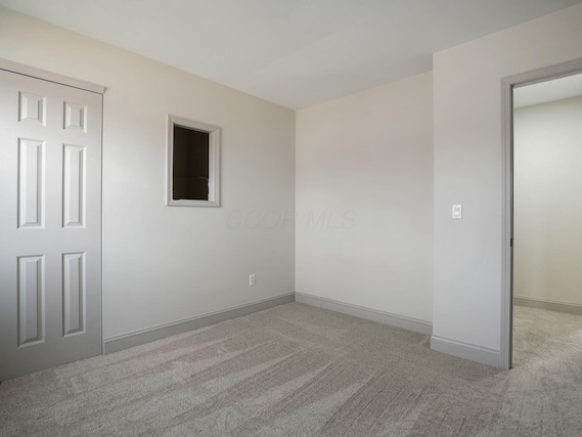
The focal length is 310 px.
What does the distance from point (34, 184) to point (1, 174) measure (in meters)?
0.19

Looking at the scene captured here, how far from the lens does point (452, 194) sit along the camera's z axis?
271cm

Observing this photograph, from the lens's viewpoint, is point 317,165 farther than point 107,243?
Yes

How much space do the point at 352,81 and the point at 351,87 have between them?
0.56 feet

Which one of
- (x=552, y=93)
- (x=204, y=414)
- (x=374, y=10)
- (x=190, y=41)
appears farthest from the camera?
(x=552, y=93)

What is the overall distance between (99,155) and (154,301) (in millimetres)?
1396

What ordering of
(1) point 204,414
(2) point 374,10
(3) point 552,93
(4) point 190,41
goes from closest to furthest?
(1) point 204,414 < (2) point 374,10 < (4) point 190,41 < (3) point 552,93

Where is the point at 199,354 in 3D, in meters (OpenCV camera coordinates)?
(-0.77, 1.15, 2.66)

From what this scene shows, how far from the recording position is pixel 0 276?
2217 mm

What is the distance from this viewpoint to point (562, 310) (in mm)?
3914

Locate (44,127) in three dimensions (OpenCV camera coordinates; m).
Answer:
(-1.86, -0.69, 2.37)

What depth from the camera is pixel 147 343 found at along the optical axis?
115 inches

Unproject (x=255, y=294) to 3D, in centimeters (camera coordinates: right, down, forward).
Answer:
(-44, 94, 390)

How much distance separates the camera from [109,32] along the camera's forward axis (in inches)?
98.8

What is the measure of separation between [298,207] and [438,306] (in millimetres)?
2230

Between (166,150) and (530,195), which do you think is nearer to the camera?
(166,150)

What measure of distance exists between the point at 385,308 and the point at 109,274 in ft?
9.12

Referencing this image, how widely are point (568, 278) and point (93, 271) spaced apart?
5.24 m

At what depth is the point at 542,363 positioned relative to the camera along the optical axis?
249 centimetres

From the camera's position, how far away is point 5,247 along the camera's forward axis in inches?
87.8

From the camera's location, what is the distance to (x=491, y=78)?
98.7 inches

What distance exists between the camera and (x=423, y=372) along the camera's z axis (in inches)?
93.6

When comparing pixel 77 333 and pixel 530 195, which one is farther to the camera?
pixel 530 195
